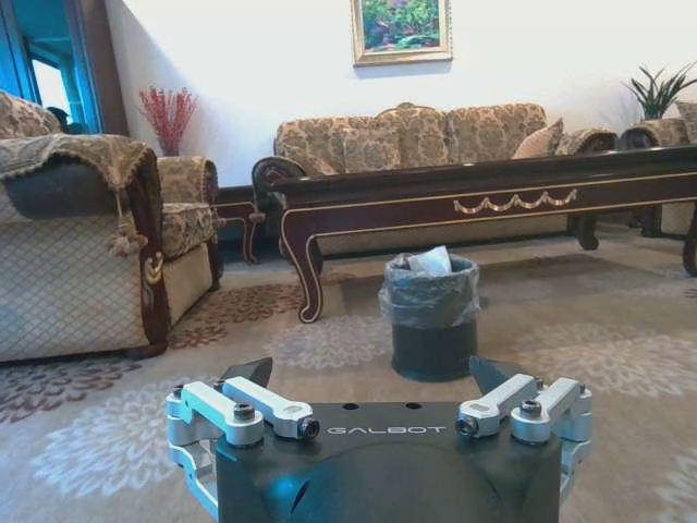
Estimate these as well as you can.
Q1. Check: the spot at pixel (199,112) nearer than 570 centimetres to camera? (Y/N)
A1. Y.

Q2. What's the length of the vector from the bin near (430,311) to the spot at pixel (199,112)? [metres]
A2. Roughly 3.015 metres.

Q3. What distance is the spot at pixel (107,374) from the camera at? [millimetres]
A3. Roughly 1249 millimetres.

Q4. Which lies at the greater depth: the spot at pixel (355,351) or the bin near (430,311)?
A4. The spot at pixel (355,351), it's more distant.

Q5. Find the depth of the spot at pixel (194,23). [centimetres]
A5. Roughly 322.0 centimetres from the viewpoint.

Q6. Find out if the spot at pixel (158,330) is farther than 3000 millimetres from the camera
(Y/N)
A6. N.

